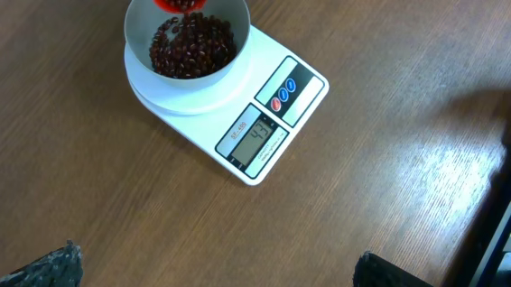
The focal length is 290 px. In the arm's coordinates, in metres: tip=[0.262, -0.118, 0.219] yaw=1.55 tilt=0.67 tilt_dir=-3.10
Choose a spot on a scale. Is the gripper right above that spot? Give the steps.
Scale: pixel (241, 117)
Where the gripper would land: (232, 239)
Gap right in the image ≈ 0.011 m
Gap up in the image ≈ 0.131 m
Image right, in the arm's axes = (cos(yaw), sin(yaw)) = (cos(1.55), sin(1.55)) = (0.021, 1.000)
Image up, in the arm's axes = (-sin(yaw), cos(yaw)) = (-1.000, 0.021)
Move = gap right × image right + gap up × image up = 0.011 × (0.021, 1.000) + 0.131 × (-1.000, 0.021) = (-0.131, 0.014) m
Goal = tip + move = (0.262, -0.118) + (-0.131, 0.014) = (0.131, -0.104) m
Length of the move = √((-0.131)² + 0.014²) = 0.132 m
Lined up (within 0.02 m)? 0.132 ≥ 0.02, so no
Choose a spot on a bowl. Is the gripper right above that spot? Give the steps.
Bowl: pixel (146, 16)
Where the gripper would land: (232, 239)
Gap right in the image ≈ -0.088 m
Gap up in the image ≈ 0.226 m
Image right, in the arm's axes = (cos(yaw), sin(yaw)) = (cos(1.55), sin(1.55)) = (0.021, 1.000)
Image up, in the arm's axes = (-sin(yaw), cos(yaw)) = (-1.000, 0.021)
Move = gap right × image right + gap up × image up = -0.088 × (0.021, 1.000) + 0.226 × (-1.000, 0.021) = (-0.228, -0.083) m
Goal = tip + move = (0.262, -0.118) + (-0.228, -0.083) = (0.034, -0.201) m
Length of the move = √((-0.228)² + (-0.083)²) = 0.243 m
Lined up (within 0.02 m)? 0.243 ≥ 0.02, so no
